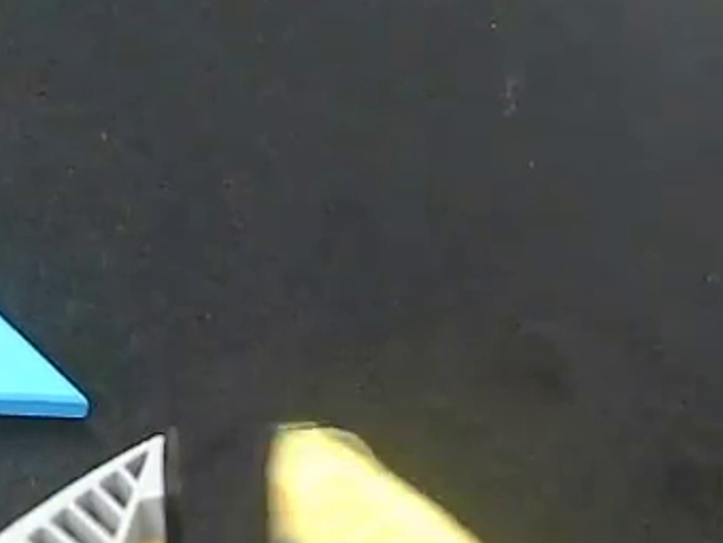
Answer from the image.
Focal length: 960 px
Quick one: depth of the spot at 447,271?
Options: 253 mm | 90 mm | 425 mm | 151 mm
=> 253 mm
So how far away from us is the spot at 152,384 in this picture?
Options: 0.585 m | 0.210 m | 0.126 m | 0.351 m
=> 0.210 m
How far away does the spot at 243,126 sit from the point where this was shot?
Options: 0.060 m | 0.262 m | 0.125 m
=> 0.262 m
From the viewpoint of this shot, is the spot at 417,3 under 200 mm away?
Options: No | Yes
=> No
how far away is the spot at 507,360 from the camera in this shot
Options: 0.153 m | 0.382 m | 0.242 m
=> 0.242 m
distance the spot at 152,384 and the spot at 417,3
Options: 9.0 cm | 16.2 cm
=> 16.2 cm
